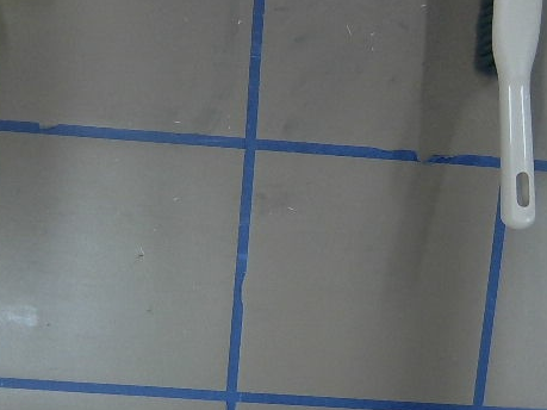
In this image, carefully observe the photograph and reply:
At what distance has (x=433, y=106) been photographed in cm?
51.0

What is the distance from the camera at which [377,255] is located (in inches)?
20.31

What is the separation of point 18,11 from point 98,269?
0.239m

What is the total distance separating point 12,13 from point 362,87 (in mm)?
317

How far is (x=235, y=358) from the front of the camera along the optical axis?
1.695 feet

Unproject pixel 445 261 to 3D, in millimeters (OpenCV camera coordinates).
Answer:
(161, 53, 518)

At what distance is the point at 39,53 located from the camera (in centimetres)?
49.6

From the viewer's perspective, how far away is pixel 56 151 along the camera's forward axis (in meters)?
0.500

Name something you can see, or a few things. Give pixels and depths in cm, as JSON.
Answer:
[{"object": "brush handle", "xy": [518, 91], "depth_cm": 45.4}]

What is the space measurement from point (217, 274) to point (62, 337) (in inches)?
6.18

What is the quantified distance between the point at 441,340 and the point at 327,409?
12.8 centimetres

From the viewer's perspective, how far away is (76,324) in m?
0.510

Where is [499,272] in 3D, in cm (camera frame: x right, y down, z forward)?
(21.4, 6.4, 52.1)

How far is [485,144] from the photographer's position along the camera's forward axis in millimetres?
514

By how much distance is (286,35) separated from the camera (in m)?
0.502
